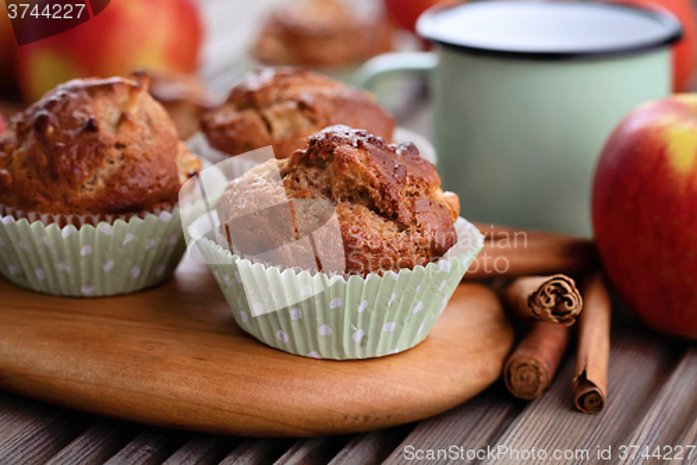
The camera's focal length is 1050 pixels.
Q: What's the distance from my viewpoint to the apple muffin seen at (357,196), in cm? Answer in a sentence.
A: Seen from the camera, the apple muffin seen at (357,196) lies at a depth of 27 cm.
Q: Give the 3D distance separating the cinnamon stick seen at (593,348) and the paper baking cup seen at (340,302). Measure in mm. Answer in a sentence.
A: A string stretched from the cinnamon stick seen at (593,348) to the paper baking cup seen at (340,302) would measure 72 mm.
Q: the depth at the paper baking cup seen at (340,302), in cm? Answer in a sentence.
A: Measured from the camera, the paper baking cup seen at (340,302) is 27 cm away.
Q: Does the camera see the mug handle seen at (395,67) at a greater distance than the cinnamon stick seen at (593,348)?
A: yep
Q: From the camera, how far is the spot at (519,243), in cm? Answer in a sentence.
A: In camera coordinates, the spot at (519,243) has a depth of 32 cm.
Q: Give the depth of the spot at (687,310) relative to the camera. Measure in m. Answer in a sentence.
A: The estimated depth of the spot at (687,310) from the camera is 0.30 m.
